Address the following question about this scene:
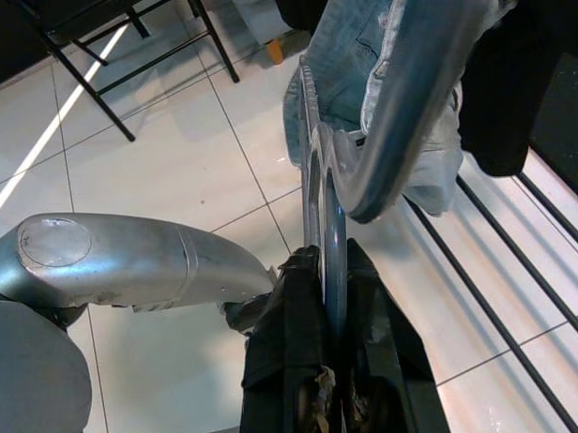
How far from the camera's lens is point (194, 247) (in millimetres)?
424

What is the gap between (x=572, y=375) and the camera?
0.705 metres

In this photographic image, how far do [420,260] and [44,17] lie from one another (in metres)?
1.079

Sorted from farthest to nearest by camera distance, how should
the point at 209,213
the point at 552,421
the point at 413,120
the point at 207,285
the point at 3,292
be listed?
the point at 209,213 → the point at 552,421 → the point at 207,285 → the point at 3,292 → the point at 413,120

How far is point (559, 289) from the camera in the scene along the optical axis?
766 millimetres

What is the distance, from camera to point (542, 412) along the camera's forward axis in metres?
0.695

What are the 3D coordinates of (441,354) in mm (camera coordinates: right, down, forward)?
(312, 283, 776)

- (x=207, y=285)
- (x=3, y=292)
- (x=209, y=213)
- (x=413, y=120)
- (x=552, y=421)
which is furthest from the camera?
(x=209, y=213)

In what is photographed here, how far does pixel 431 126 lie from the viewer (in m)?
0.061

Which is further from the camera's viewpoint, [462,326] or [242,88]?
[242,88]

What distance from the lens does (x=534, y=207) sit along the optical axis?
2.764ft

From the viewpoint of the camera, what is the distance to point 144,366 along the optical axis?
2.981 ft

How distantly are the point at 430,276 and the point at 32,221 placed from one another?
76.0 centimetres

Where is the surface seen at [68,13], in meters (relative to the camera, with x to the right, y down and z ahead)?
(-0.540, -0.496, 0.914)

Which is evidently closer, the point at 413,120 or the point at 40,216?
the point at 413,120

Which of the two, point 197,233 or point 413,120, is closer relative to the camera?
point 413,120

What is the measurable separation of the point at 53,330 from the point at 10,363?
0.060 m

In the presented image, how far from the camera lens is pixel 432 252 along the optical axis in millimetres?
864

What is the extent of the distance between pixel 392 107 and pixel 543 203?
3.123ft

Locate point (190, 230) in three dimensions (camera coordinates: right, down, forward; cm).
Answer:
(-11.5, 1.6, 44.0)

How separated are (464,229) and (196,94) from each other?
3.103 ft

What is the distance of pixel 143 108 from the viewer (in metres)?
1.313

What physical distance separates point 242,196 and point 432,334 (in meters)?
0.597
